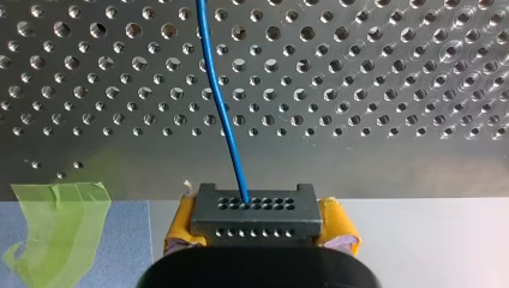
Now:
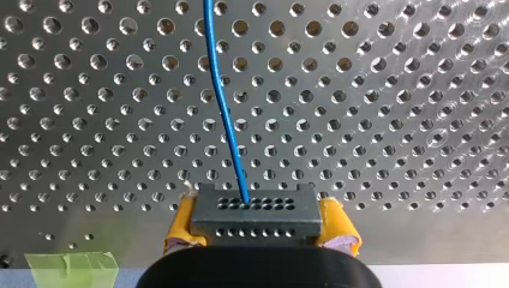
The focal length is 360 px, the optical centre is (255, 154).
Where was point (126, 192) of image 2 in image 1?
[116, 114]
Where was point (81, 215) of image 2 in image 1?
[68, 140]
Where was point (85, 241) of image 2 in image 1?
[75, 170]
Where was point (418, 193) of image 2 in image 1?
[427, 119]
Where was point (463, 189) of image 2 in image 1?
[475, 113]
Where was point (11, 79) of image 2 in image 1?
out of view
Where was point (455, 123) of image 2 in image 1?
[471, 35]
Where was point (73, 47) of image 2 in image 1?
out of view
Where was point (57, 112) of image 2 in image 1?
[35, 15]
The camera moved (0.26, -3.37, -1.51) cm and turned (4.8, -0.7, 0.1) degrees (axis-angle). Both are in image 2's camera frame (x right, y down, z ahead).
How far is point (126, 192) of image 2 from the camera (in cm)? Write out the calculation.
Same point in image 1: (116, 114)
Lens distortion: small
With the camera's turn undone = (116, 114) rotated by (-4.8, 0.7, -0.1) degrees = (122, 145)
Shift in y = 145 − 192 = -47 px
Pixels from centre = 145 − 154 = -9 px
Depth = (focal length × move down − pixels from centre × move ahead) ÷ shift = (360 × (-3.37) − (-9) × (-1.51)) ÷ (-47) = (-1213.2 − 13.59) ÷ (-47) = -1226.79 ÷ (-47) = 26.1 cm
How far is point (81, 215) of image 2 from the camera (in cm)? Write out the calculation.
Same point in image 1: (68, 140)
Lens distortion: small
With the camera's turn undone = (68, 140) rotated by (-4.8, 0.7, -0.1) degrees = (74, 170)
Shift in y = 170 − 215 = -45 px
Pixels from centre = 170 − 154 = 16 px
Depth = (focal length × move down − pixels from centre × move ahead) ÷ shift = (360 × (-3.37) − 16 × (-1.51)) ÷ (-45) = (-1213.2 − (-24.16)) ÷ (-45) = -1189.04 ÷ (-45) = 26.4 cm
